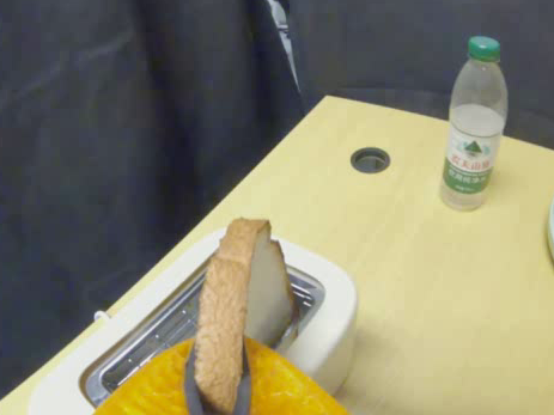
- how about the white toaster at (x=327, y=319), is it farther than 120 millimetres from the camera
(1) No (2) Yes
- 2
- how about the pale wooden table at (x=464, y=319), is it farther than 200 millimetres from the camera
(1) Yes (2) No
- 1
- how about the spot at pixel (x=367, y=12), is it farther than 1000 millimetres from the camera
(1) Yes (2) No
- 2
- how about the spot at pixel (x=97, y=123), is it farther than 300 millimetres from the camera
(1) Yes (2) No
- 1
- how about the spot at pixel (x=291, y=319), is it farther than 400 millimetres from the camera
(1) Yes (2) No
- 2
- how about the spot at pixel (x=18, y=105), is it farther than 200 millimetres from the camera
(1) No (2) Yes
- 2
